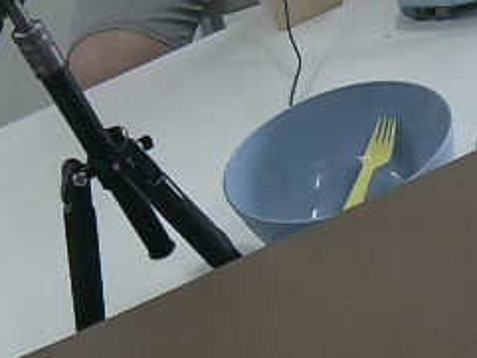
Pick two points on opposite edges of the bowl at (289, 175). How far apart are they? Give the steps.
Physical span: about 19.5 cm
Edges: (229, 198), (444, 102)
Apparent span = sqrt((444 - 229)^2 + (198 - 102)^2) = 235 px
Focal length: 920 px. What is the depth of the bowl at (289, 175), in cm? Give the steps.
Distance from the camera = focal length * physical span / apparent span = 920 * 19.5 / 235 = 76.3 cm
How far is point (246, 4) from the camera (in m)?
1.441
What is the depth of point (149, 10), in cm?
132.1
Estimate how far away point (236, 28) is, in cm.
123.5
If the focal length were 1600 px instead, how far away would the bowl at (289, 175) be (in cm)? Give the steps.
Distance from the camera = focal length * physical span / apparent span = 1600 * 19.5 / 235 = 132.8 cm
